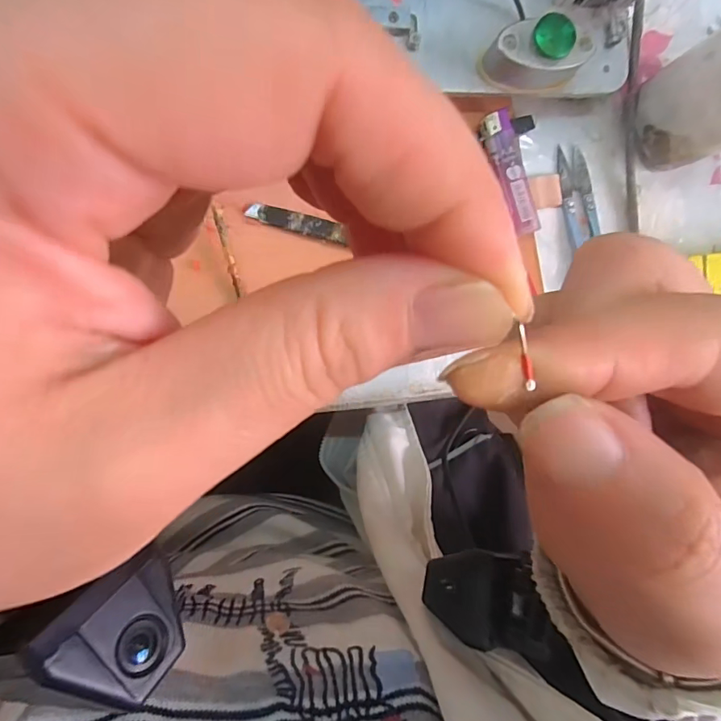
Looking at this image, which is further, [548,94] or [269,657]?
[548,94]

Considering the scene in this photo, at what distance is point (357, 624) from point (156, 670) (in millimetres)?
108

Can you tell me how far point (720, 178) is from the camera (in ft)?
1.06

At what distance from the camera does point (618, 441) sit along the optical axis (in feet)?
0.23

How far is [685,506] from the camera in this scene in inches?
2.71

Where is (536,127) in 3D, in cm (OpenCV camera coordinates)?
(11.6, -15.4, 30.5)

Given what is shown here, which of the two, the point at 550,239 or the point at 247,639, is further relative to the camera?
the point at 550,239

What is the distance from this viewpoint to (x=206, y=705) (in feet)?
0.56

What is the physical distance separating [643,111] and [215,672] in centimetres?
37.9

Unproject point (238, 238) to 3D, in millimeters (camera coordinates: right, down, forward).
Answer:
(-73, -74, 282)

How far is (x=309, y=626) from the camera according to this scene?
20.2cm

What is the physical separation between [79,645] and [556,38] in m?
0.32

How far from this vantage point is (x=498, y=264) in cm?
6.2

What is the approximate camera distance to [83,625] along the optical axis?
0.332ft

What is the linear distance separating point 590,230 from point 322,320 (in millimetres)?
304

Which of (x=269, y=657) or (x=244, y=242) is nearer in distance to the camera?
(x=269, y=657)

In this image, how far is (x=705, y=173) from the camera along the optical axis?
1.053ft

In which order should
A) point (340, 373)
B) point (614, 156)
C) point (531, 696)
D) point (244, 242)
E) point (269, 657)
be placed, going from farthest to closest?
1. point (614, 156)
2. point (244, 242)
3. point (269, 657)
4. point (531, 696)
5. point (340, 373)

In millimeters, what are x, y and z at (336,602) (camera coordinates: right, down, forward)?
(-10, 107, 212)

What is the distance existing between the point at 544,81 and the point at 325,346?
0.976 ft

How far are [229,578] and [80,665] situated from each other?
0.15 metres

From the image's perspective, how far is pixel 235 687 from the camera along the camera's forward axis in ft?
0.58

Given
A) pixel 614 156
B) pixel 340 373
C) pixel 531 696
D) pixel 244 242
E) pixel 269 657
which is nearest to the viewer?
pixel 340 373
